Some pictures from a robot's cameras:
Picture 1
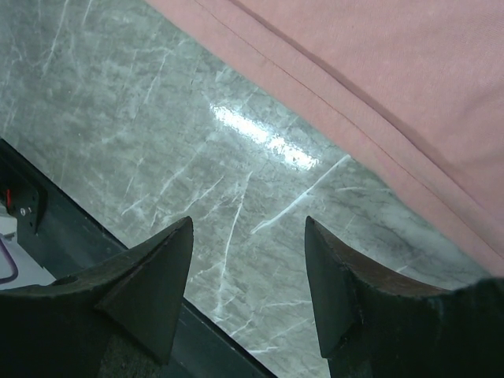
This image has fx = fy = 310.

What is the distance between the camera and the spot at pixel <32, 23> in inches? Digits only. 12.8
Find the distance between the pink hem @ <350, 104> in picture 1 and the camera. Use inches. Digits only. 7.4
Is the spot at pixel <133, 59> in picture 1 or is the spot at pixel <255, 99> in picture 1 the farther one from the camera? spot at pixel <133, 59> in picture 1
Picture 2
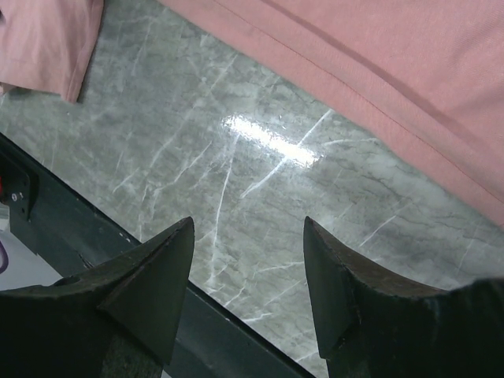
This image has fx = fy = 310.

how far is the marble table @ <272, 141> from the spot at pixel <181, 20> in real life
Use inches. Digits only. 4.6
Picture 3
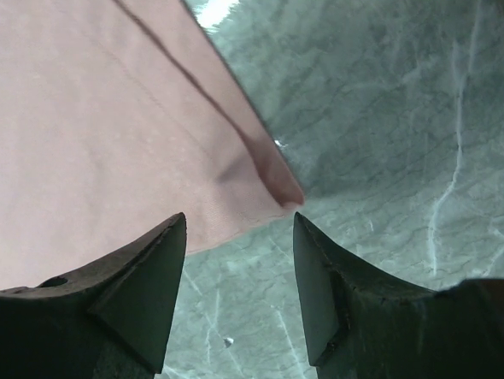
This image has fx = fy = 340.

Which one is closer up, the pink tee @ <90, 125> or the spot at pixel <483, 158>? spot at pixel <483, 158>
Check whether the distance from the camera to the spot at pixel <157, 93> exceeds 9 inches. No.
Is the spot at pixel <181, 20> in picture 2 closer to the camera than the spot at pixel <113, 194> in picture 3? No.
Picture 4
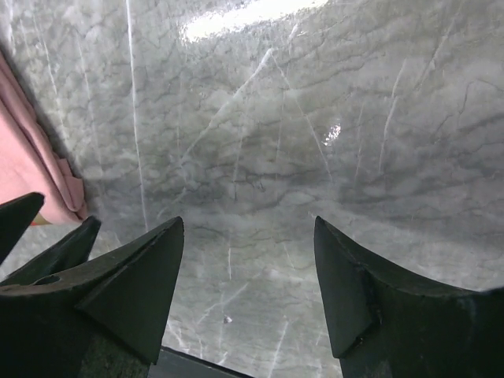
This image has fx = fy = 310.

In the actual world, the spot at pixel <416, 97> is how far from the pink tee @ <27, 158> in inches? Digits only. 10.4
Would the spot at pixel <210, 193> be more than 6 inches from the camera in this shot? Yes.
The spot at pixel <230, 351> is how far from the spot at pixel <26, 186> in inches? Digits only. 8.8
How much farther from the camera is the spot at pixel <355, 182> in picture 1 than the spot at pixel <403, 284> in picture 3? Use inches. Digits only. 4.7
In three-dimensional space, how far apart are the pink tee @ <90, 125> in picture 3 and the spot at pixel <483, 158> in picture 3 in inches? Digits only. 7.0
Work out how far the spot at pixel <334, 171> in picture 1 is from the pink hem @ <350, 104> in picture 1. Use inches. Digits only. 1.7
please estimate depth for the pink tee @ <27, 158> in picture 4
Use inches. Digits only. 9.2
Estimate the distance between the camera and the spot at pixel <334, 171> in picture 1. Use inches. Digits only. 7.9
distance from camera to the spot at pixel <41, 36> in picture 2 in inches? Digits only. 12.4
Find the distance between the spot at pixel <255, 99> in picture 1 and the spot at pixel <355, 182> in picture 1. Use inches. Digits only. 3.5
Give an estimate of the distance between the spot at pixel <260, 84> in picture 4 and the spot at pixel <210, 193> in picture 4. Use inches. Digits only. 3.1
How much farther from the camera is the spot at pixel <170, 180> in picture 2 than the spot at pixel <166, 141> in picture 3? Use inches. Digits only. 4.4
